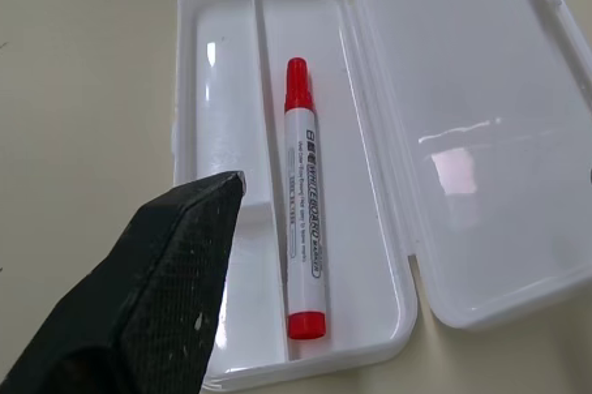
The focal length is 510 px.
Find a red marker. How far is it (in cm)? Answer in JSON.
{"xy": [301, 196], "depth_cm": 22.2}
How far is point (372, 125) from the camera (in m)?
0.253
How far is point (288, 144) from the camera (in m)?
0.234
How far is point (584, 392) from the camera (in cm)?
19.7
